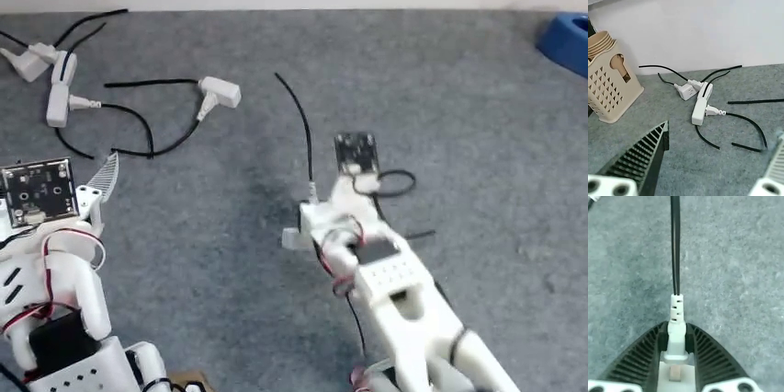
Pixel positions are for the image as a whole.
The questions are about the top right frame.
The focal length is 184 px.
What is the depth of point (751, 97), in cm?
37.8
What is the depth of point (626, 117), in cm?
46.0
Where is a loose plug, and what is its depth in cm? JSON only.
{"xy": [685, 91], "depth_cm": 42.5}
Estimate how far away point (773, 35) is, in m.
0.397
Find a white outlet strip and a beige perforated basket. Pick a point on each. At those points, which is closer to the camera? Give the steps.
White outlet strip: at (701, 103), depth ≈ 35.8 cm
Beige perforated basket: at (600, 85), depth ≈ 41.5 cm
Compare the depths: 35.8 < 41.5
Closer to the camera: white outlet strip
